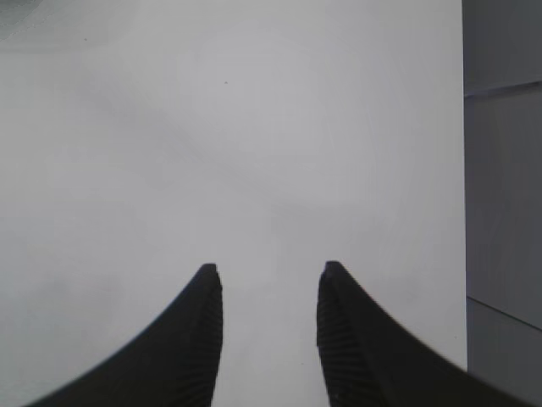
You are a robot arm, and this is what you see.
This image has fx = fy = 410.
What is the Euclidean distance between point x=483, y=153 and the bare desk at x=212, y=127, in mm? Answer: roughly 353 mm
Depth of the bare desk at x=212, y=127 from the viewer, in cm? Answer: roughly 31.9 cm
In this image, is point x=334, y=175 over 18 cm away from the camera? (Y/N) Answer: Y
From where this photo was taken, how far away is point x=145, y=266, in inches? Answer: roughly 12.3 in
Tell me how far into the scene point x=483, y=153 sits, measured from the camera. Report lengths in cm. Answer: roughly 50.5 cm
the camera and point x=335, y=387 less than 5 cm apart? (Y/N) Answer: N
